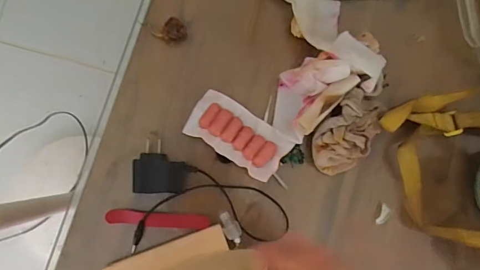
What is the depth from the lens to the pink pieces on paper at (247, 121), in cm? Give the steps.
Edge pixels: (193, 108), (279, 163)
Physical size parallel to the image plane ~ 12.1 cm
Size in pixels = sqrt((279 - 193)**2 + (163 - 108)**2) = 102 px
Focal length ~ 380 px
Distance from the camera = focal length * physical size / size in pixels = 380 * 12.1 / 102 = 45.1 cm
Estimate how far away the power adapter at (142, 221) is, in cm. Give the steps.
Edge pixels: (134, 232), (288, 219)
Physical size parallel to the image plane ~ 17.8 cm
Size in pixels = sqrt((288 - 134)**2 + (232 - 219)**2) = 155 px
Distance from the camera = focal length * physical size / size in pixels = 380 * 17.8 / 155 = 43.6 cm
